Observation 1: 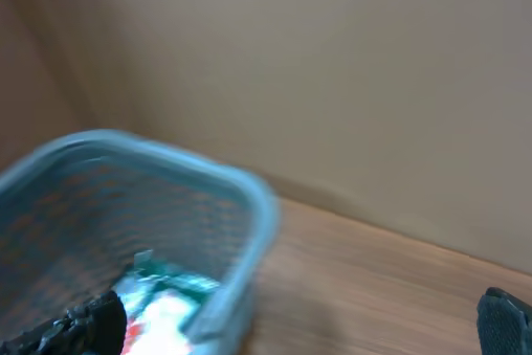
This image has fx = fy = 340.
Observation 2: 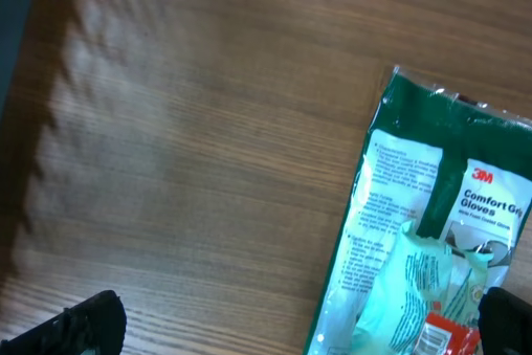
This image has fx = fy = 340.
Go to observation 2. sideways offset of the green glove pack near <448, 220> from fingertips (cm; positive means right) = +10.5
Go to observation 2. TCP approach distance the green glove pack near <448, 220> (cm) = 13.8
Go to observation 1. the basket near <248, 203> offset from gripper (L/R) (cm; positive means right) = -5.9
